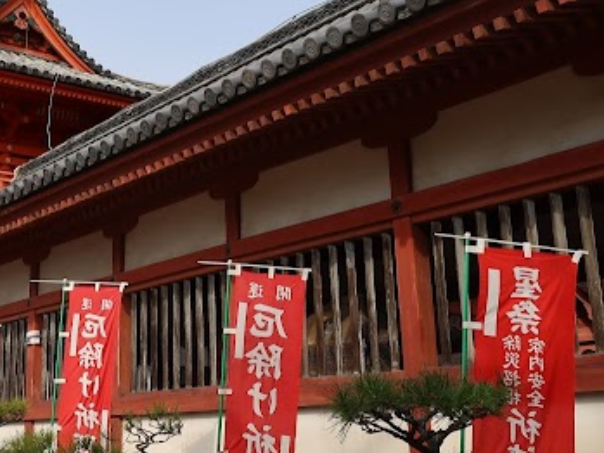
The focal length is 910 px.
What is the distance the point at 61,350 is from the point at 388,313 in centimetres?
506

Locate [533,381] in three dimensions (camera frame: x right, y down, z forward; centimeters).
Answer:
(130, 86, 540)

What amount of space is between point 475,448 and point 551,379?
1.91 feet

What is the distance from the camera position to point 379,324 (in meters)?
8.03

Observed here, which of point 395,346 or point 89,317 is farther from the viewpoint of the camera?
point 89,317

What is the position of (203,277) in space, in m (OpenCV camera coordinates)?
(-0.99, 0.50, 9.12)

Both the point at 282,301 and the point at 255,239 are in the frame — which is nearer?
the point at 282,301

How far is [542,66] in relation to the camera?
6310 millimetres

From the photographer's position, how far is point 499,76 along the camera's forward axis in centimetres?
655

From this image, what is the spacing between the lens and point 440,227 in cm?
702

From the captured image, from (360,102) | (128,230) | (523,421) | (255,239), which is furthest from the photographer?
(128,230)

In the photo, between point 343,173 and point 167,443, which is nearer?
point 343,173

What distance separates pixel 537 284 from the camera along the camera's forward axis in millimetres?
5501

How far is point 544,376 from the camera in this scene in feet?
17.8

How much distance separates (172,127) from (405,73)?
7.92 ft

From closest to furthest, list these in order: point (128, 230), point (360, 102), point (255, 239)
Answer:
point (360, 102) < point (255, 239) < point (128, 230)

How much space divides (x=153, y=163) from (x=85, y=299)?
1658mm

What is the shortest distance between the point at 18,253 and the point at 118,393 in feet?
11.1

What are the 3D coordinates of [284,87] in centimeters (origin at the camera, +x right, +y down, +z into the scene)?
(-13, -104, 678)

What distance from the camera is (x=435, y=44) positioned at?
5790mm

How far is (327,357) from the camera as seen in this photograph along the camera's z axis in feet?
26.1

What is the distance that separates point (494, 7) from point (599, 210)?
288 cm

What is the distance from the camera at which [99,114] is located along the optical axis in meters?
19.4
